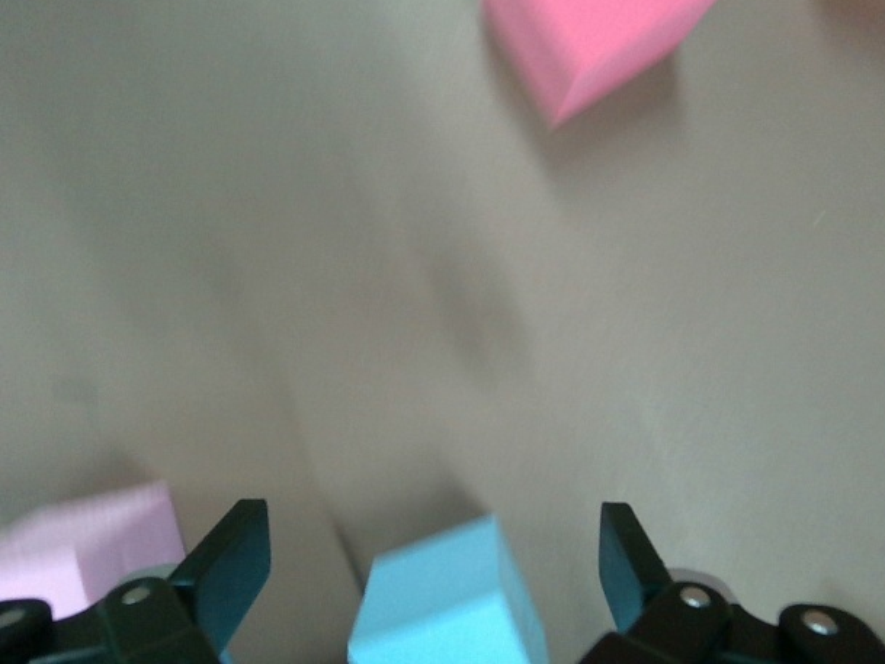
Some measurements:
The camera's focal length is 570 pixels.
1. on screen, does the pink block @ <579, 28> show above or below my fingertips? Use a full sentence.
The pink block @ <579, 28> appears above the fingertips in the camera image.
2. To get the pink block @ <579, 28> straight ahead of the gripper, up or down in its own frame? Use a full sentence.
To aim directly at the pink block @ <579, 28>, the end effector must shift, in its own frame, up.
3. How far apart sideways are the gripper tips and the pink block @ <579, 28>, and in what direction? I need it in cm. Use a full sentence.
The off-center distance of the pink block @ <579, 28> from the gripper centerline is 4.4 cm to the right.
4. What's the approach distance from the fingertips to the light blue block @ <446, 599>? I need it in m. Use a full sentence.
Moving straight along its axis, the tool tip reaches the level of the light blue block @ <446, 599> after 0.022 m.
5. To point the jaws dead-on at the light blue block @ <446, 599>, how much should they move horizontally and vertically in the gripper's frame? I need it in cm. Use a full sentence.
The in-plane displacement from the gripper axis to the light blue block @ <446, 599> amounts to 0.3 cm to the right and 3.4 cm down.
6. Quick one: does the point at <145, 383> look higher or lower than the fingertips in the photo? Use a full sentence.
The point at <145, 383> is higher in the photo.
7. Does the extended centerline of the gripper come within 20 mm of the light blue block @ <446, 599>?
No.
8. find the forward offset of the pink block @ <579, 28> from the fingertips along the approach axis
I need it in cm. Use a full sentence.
The remaining forward travel before the fingers are even with the pink block @ <579, 28> is 2.4 cm.
